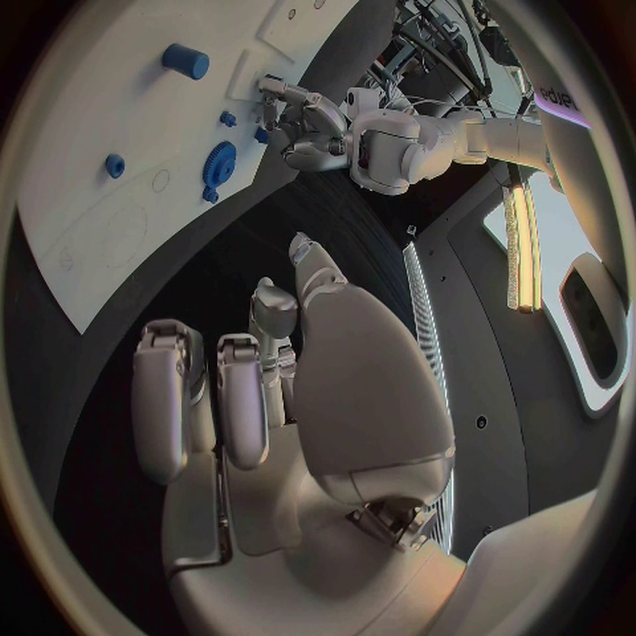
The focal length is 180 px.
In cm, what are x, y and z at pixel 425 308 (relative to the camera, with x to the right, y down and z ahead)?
(132.1, -9.3, 185.3)

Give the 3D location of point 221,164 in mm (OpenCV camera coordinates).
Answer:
(-128, -173, 197)

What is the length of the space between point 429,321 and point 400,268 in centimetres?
81.6

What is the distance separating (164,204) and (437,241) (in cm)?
285.7

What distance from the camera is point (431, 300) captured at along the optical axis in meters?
1.84

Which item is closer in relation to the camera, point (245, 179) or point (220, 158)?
point (220, 158)

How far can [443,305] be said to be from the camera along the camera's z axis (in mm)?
1657

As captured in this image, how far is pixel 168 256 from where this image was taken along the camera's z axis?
24.7 cm

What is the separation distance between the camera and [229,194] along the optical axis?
1.023ft

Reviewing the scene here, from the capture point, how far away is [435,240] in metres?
2.15

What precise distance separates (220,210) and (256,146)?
0.14 meters

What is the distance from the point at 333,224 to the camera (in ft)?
4.70

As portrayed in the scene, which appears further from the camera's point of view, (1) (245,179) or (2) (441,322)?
(2) (441,322)

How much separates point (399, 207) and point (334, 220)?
1.52 metres

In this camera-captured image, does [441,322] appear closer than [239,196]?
No

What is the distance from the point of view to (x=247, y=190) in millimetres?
392

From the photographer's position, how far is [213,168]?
0.635 ft

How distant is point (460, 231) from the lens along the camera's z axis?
5.847ft

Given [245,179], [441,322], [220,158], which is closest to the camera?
[220,158]

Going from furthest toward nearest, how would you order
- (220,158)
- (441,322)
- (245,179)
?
1. (441,322)
2. (245,179)
3. (220,158)

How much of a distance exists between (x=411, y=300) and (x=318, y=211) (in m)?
1.54

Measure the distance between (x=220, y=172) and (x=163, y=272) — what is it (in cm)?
18.0

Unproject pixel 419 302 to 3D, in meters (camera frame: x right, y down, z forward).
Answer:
(1.306, -0.150, 1.973)
